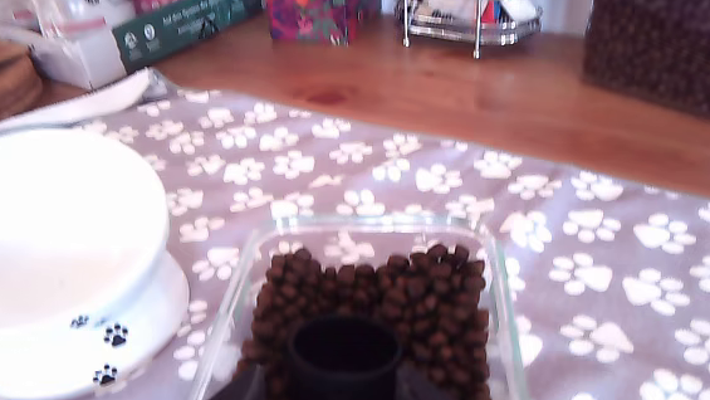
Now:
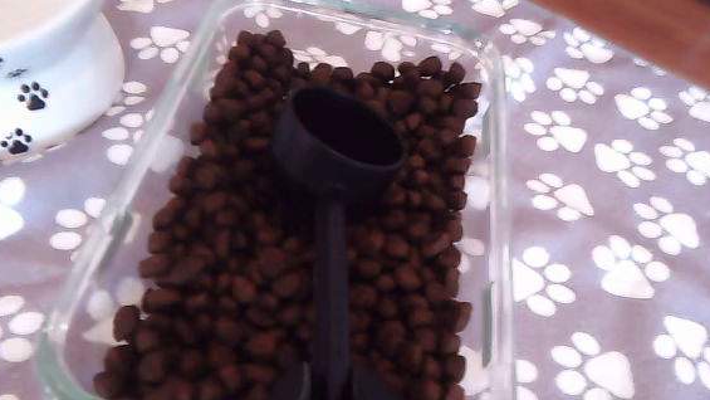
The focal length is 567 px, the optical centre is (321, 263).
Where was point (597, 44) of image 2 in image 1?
[605, 182]
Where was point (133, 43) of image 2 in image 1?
[194, 268]
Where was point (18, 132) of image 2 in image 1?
[106, 367]
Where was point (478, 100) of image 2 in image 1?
[483, 275]
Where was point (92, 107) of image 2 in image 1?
[164, 332]
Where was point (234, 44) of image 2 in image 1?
[269, 266]
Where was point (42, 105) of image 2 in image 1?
[123, 341]
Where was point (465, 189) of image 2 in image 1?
[487, 359]
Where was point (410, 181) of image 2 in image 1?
[436, 359]
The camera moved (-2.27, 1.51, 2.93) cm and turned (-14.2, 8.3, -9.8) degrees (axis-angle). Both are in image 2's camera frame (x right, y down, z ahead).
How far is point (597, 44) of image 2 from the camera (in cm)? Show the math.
In image 1: (605, 182)
Lens distortion: small
Corrected for the turn = (605, 182) rotated by (14.2, -8.3, 9.8) degrees = (543, 85)
Shift in x = 543 - 597 = -54 px
Pixels from centre = 543 - 321 = 222 px
Depth = (focal length · move right - pixels from centre · move ahead) / shift = (567 · (-2.27) - 222 · 2.93) / (-54) = (-1287.09 - 650.46) / (-54) = -1937.55 / (-54) = 35.9 cm
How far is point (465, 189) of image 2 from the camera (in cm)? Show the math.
In image 1: (487, 359)
Lens distortion: small
Corrected for the turn = (487, 359) rotated by (14.2, -8.3, 9.8) degrees = (393, 236)
Shift in x = 393 - 465 = -72 px
Pixels from centre = 393 - 321 = 72 px
Depth = (focal length · move right - pixels from centre · move ahead) / shift = (567 · (-2.27) - 72 · 2.93) / (-72) = (-1287.09 - 210.96) / (-72) = -1498.05 / (-72) = 20.8 cm
